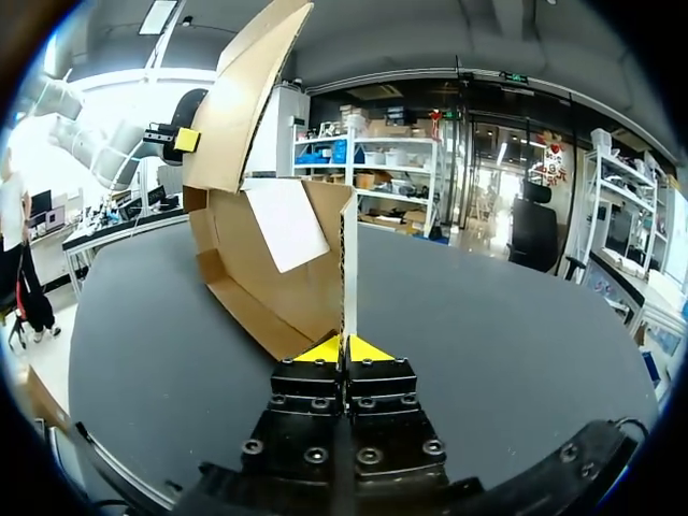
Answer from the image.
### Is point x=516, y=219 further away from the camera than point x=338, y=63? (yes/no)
no

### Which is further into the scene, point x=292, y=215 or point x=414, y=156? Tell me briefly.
Between point x=292, y=215 and point x=414, y=156, the object deeper in the scene is point x=414, y=156.

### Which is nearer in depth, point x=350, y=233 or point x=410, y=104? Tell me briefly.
Measured from the camera, the closer of point x=350, y=233 and point x=410, y=104 is point x=350, y=233.

